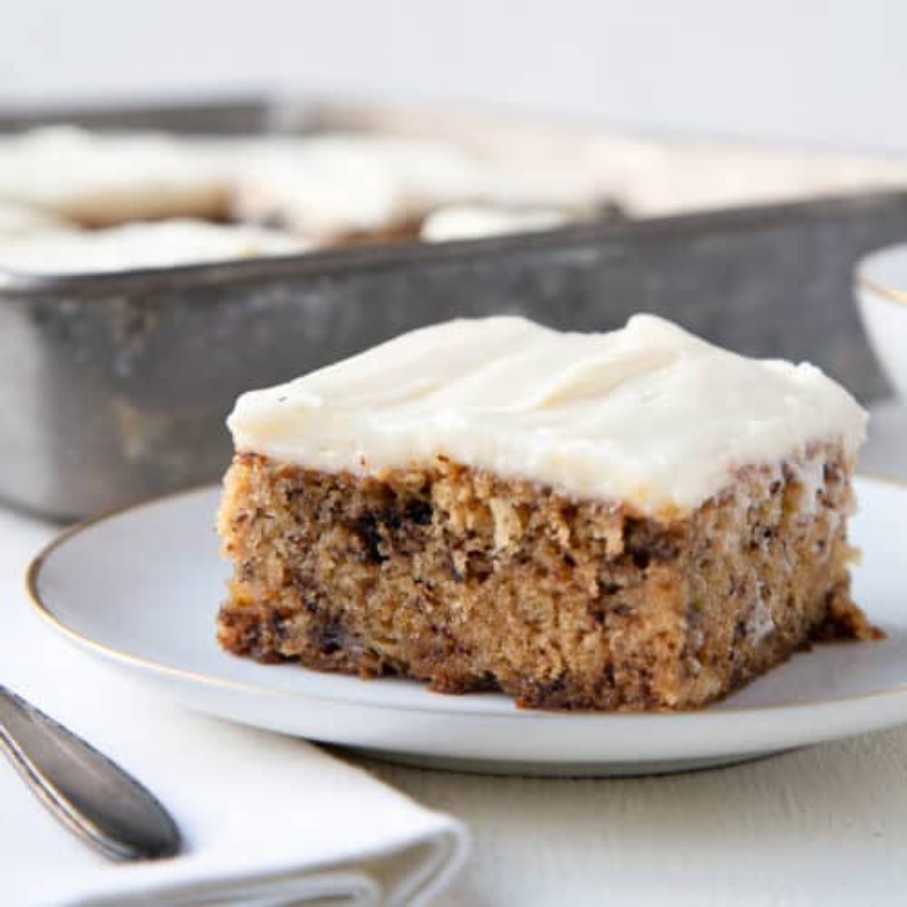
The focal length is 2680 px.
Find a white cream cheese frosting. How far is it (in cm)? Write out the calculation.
Pixel: (555, 409)
Edge pixels: (234, 409), (866, 419)
Apparent size = √((866 - 234)² + (419 - 409)²) = 632 px
Physical size ≈ 8.9 cm
Distance from the camera = focal length · physical size / apparent size = 2680 · 8.9 / 632 = 37.7 cm
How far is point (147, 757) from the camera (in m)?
0.364
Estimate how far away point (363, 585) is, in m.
0.385
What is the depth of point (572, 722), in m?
0.342
